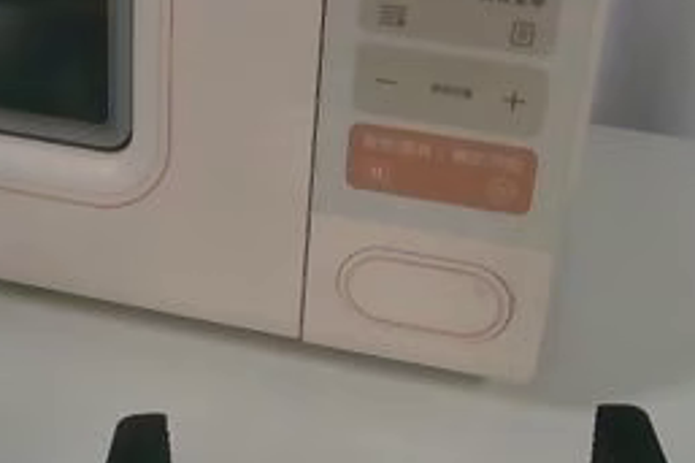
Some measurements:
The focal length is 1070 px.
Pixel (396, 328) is 1.1 inches above the tabletop.
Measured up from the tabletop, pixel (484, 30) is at 5.4 inches.
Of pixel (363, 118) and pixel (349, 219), pixel (363, 118) is higher.
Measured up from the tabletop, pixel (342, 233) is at 2.4 inches.
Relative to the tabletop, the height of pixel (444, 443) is 0.0 inches.
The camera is 9.6 inches above the tabletop.
